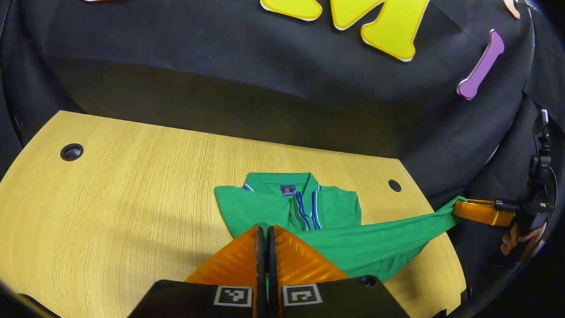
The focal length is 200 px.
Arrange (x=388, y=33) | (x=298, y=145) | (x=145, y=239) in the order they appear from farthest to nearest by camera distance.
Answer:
(x=298, y=145), (x=388, y=33), (x=145, y=239)

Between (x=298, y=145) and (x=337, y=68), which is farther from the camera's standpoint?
(x=298, y=145)

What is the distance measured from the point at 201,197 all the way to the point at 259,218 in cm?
11.0

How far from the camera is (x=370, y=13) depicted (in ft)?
0.811

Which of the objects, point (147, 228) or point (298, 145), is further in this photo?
point (298, 145)

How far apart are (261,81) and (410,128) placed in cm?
44.2

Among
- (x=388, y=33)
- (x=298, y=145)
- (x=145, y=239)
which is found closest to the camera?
(x=145, y=239)

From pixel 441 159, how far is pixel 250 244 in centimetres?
66.9

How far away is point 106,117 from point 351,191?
2.114ft

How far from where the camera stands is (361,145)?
1.803 feet

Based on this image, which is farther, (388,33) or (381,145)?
(381,145)

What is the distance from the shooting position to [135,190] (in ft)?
0.915

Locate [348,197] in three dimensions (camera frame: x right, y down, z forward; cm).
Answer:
(14.6, 9.8, 41.2)

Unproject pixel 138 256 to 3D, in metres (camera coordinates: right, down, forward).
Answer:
(-0.208, 0.170, 0.200)

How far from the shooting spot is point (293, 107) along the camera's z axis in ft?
1.339

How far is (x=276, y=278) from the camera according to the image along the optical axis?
0.292ft

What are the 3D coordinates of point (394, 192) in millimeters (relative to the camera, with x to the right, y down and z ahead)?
(308, 110, 476)

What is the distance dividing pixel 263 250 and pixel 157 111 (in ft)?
1.292

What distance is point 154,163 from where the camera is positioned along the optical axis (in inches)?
13.25

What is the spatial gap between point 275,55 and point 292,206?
314 mm

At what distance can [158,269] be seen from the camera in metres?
0.201

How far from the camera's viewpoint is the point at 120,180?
27.6 cm

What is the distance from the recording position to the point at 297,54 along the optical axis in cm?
31.2
